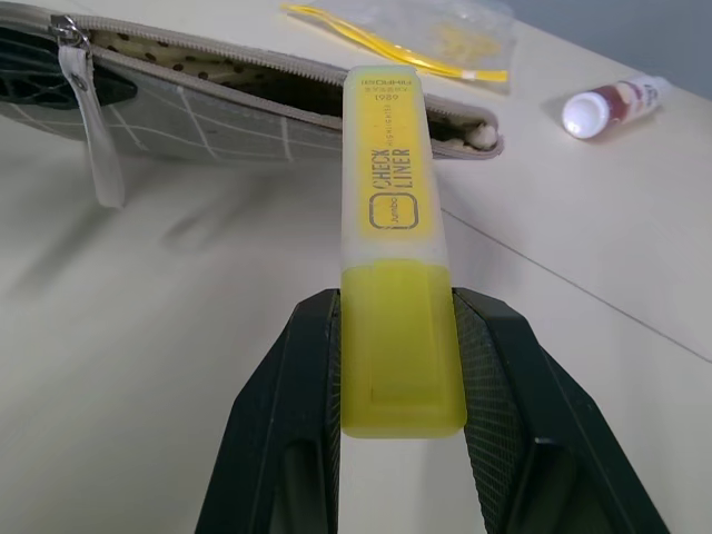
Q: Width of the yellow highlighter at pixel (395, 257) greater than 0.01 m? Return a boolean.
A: True
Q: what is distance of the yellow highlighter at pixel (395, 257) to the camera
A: ~10.1 cm
